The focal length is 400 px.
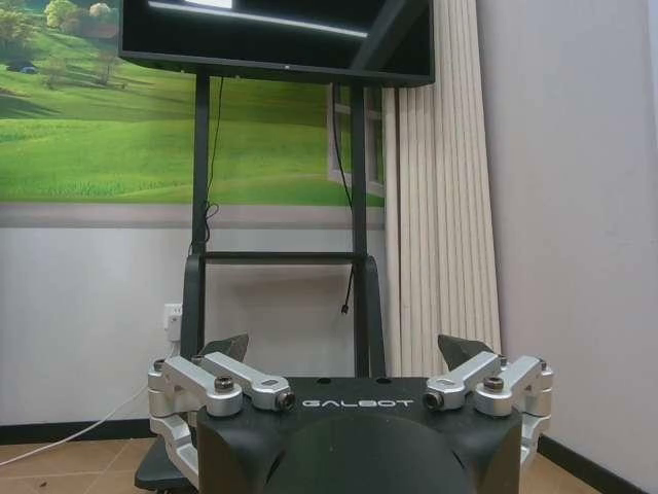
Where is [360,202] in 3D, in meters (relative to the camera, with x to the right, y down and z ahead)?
(0.120, -0.162, 1.368)

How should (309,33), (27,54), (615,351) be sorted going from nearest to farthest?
1. (615,351)
2. (309,33)
3. (27,54)

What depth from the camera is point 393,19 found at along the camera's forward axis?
1.31 meters

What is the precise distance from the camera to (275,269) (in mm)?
1425

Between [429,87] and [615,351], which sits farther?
[429,87]

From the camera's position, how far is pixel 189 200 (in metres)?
1.40

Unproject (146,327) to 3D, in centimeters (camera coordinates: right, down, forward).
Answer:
(-60.0, 26.2, 135.5)

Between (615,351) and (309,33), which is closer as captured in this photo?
(615,351)

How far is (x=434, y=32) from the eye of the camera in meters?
1.43

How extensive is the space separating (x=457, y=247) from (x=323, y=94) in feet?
2.44

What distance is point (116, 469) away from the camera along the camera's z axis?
1.10m

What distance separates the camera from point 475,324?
136.9 cm

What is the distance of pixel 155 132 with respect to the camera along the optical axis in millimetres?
1410

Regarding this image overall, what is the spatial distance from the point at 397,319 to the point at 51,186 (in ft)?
4.07

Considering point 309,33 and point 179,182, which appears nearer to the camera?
point 309,33

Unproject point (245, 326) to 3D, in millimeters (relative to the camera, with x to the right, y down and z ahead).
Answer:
(-275, 265, 1395)

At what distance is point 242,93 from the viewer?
1.46m

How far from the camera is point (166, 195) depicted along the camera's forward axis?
1.40m

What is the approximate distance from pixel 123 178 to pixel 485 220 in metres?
1.26

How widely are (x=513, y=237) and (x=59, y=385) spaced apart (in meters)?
1.57

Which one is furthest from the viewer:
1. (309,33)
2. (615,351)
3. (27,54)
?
(27,54)

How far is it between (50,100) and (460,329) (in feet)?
5.24

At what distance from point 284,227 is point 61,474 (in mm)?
955
